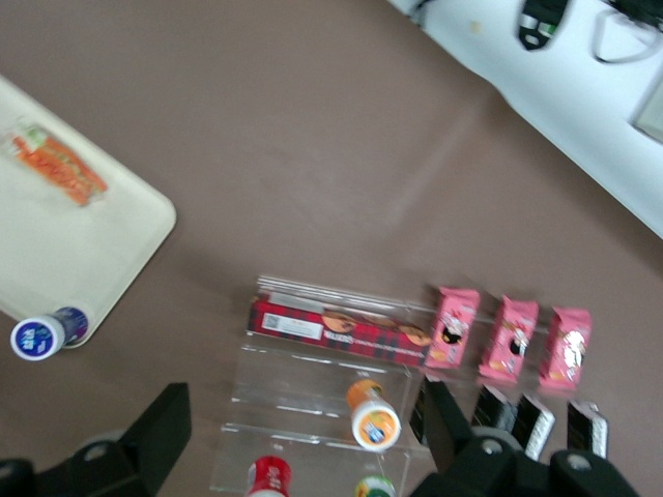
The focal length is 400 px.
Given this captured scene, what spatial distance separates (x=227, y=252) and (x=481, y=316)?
412 millimetres

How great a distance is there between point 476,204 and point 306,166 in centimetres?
27.4

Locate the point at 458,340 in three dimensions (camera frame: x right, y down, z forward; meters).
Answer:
(0.176, 0.131, 0.572)

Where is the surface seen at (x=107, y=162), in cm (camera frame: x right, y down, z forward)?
(-33.0, -12.6, 57.1)

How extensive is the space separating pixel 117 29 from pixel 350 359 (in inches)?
23.20

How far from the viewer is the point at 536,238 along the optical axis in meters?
0.644

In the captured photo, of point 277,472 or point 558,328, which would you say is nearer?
point 277,472

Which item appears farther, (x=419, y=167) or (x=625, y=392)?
(x=625, y=392)

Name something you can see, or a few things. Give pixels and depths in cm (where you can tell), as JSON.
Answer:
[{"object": "sandwich", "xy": [57, 166], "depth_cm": 56.4}, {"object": "clear acrylic shelf", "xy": [311, 393]}, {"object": "tray", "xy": [73, 249], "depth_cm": 57.3}]

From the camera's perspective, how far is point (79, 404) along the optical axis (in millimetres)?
590

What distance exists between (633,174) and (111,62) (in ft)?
2.480

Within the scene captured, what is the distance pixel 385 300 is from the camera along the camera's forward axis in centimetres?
62.6

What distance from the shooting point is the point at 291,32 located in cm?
58.9

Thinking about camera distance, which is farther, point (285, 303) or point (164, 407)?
point (285, 303)

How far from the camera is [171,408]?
126 millimetres

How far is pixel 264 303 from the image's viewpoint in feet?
1.629

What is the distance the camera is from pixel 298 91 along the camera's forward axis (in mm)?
595

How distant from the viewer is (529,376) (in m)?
0.655
